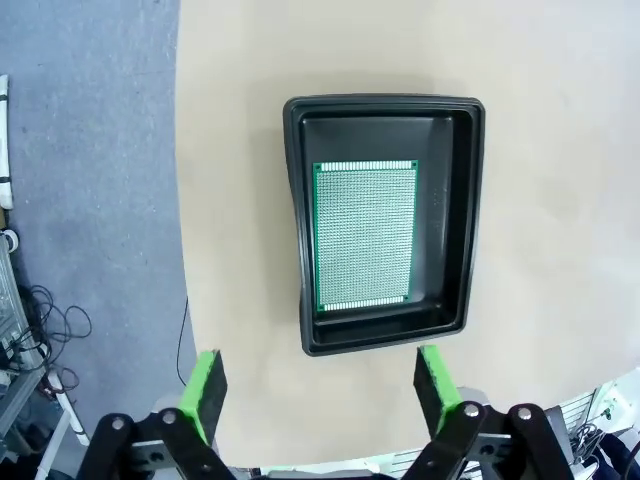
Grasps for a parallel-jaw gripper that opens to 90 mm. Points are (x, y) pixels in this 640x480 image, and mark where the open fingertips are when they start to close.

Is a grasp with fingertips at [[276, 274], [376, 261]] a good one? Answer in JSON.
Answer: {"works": true}

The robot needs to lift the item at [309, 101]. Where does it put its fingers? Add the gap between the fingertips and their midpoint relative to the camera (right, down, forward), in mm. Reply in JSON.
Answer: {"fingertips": [[272, 253], [386, 251]], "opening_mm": 88, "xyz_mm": [8, 6, 271]}

